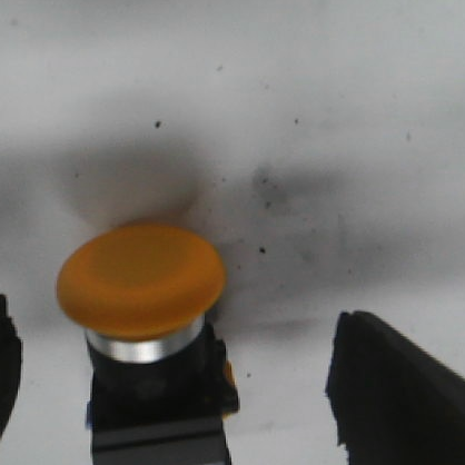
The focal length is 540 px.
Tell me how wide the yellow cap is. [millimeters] Roughly 36 mm
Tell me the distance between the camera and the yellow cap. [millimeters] Roughly 118 mm
